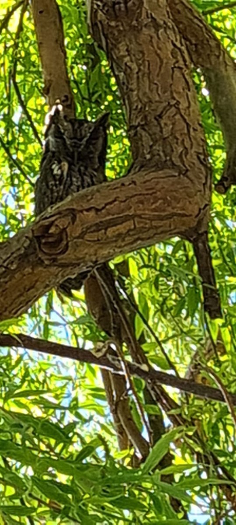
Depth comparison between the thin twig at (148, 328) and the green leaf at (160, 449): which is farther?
That would be the thin twig.

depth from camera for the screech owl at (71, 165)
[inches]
Somewhere near 67 inches.

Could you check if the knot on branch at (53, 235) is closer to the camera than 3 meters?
Yes

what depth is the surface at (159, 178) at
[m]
Close to 1.41 meters.

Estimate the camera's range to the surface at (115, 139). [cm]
Roughly 179 centimeters.

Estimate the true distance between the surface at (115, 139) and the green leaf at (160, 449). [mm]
About 646 millimeters.

